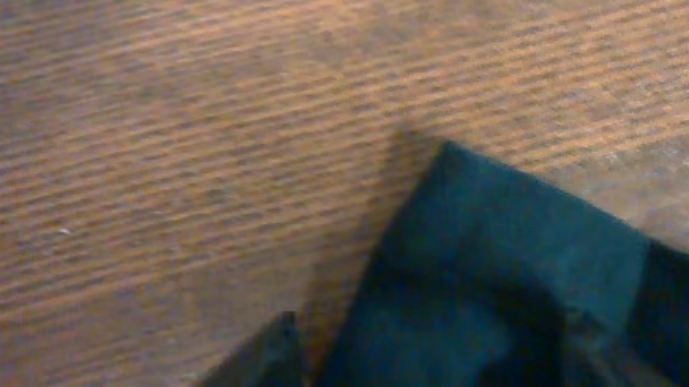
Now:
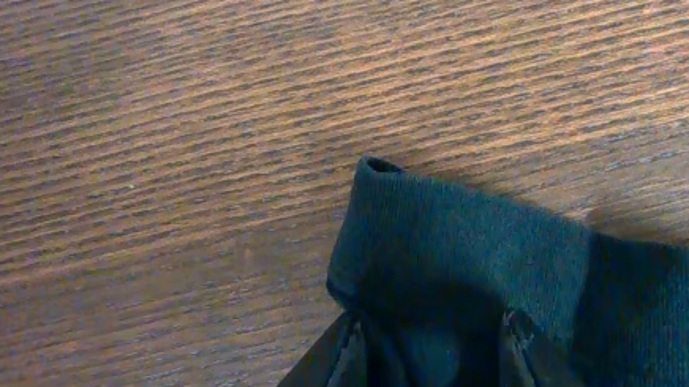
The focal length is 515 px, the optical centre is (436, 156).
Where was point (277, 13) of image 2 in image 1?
[218, 50]
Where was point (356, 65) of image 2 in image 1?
[299, 102]
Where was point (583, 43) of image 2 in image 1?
[524, 79]
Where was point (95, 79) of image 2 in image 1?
[25, 119]
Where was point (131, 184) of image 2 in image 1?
[63, 227]
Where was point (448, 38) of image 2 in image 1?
[391, 74]
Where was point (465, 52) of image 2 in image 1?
[409, 88]
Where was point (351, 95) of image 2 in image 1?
[295, 132]
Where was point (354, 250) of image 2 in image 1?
moved
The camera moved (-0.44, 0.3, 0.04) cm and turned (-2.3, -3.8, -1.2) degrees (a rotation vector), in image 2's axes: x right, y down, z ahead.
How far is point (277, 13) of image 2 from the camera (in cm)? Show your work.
Same point in image 1: (218, 50)
Lens distortion: small
With the camera's turn undone = (218, 50) rotated by (2.3, 3.8, 1.2) degrees = (258, 27)
Parallax in x = 258 - 277 = -19 px
Pixels from centre = 258 - 436 = -178 px
Depth = (focal length * move right - pixels from centre * move ahead) / parallax = (515 * (-0.44) - (-178) * 0.04) / (-19) = (-226.6 - (-7.12)) / (-19) = -219.48 / (-19) = 11.6 cm
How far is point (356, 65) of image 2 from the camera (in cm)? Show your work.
Same point in image 1: (299, 102)
Lens distortion: small
With the camera's turn undone = (299, 102) rotated by (2.3, 3.8, 1.2) degrees = (336, 79)
Parallax in x = 336 - 356 = -20 px
Pixels from centre = 336 - 436 = -100 px
Depth = (focal length * move right - pixels from centre * move ahead) / parallax = (515 * (-0.44) - (-100) * 0.04) / (-20) = (-226.6 - (-4)) / (-20) = -222.6 / (-20) = 11.1 cm
